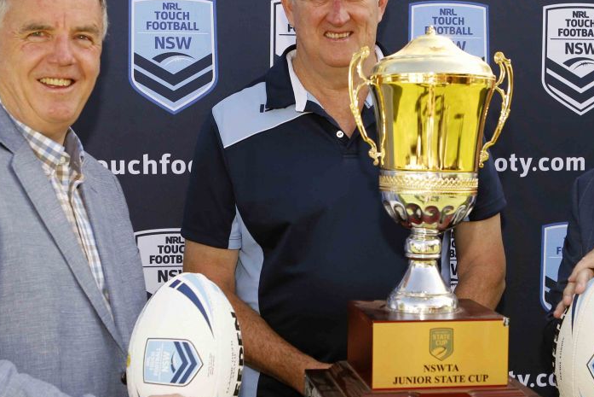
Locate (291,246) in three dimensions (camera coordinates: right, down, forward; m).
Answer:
(-0.01, 0.11, 1.97)

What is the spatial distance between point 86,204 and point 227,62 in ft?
3.48

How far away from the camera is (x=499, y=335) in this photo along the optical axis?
1.22 metres

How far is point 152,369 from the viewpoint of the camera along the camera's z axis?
4.20 feet

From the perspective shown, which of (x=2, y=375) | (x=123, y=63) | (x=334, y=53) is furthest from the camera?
(x=123, y=63)

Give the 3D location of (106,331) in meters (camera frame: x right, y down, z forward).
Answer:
(-0.32, 0.22, 1.46)

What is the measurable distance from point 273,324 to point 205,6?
1.00 meters

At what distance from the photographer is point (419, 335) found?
1.21 meters

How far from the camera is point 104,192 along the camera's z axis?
166 centimetres

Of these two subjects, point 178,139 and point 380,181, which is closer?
point 380,181

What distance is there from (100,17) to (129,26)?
0.91 meters

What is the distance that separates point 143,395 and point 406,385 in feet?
1.30

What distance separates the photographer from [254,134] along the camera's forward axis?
79.8 inches

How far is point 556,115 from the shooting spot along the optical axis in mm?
2595

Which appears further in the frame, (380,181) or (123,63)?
(123,63)

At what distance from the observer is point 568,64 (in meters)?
2.59

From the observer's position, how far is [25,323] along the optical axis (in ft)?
4.44

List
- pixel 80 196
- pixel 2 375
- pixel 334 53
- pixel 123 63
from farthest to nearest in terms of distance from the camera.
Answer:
pixel 123 63, pixel 334 53, pixel 80 196, pixel 2 375

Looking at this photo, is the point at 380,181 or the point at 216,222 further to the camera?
the point at 216,222

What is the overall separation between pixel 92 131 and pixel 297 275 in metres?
0.88

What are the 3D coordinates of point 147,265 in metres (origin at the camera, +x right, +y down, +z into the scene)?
(-0.43, 0.19, 2.54)

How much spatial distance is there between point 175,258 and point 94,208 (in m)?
0.99

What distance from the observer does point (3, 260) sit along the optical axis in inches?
52.8
